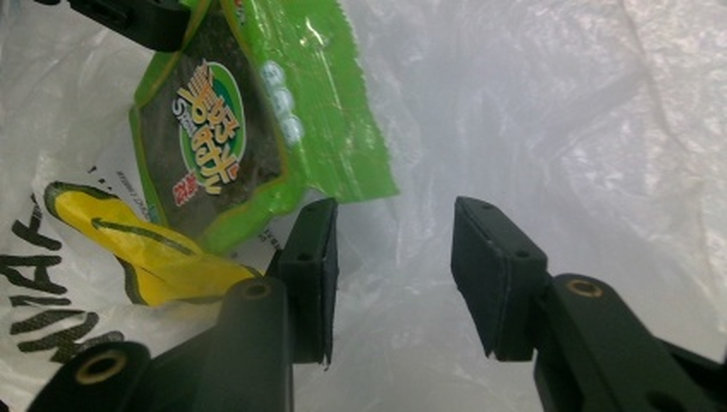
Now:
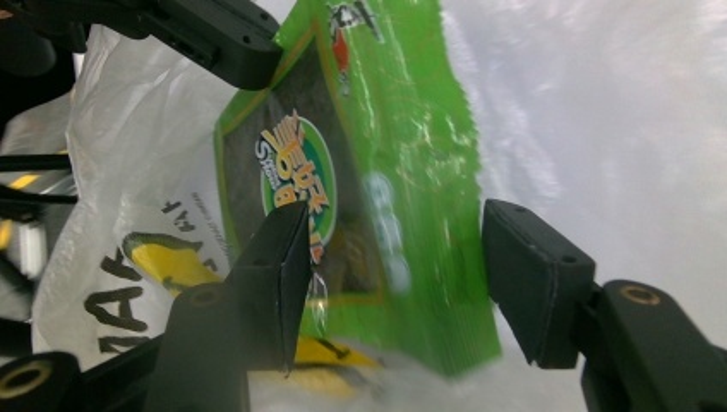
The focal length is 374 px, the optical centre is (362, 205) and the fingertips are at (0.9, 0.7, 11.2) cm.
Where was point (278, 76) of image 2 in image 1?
[188, 36]
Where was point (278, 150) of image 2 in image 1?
[193, 101]
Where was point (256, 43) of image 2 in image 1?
[166, 4]
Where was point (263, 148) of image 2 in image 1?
[179, 105]
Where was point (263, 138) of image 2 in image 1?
[179, 95]
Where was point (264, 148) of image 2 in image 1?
[181, 104]
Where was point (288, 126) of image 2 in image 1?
[200, 75]
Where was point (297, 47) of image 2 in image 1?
[202, 4]
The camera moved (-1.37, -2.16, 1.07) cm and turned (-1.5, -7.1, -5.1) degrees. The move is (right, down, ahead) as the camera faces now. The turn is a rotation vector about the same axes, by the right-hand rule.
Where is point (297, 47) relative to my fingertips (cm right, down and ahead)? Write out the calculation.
In image 1: (202, 4)
Lens distortion: small
Without the rotation = (202, 4) rotated by (1.5, 7.1, 5.1) degrees = (270, -11)
Shift in y = -11 - 47 = -58 px
Pixels from centre = -11 - 205 = -216 px
Depth = (focal length × move down - pixels from centre × move ahead) / shift = (374 × (-2.16) - (-216) × 1.07) / (-58) = (-807.84 - (-231.12)) / (-58) = -576.72 / (-58) = 9.9 cm
Right of the camera = (x - centre x) × depth / focal length = (297 - 362) × 9.9 / 374 = -1.7 cm
Down from the camera = (y - centre y) × depth / focal length = (47 - 205) × 9.9 / 374 = -4.2 cm
From the fingertips = (right, down, depth) - fingertips = (-1.7, -4.2, 9.9) - (0.9, 0.7, 11.2) = (-2.6, -4.9, -1.3) cm
Between the fingers? no
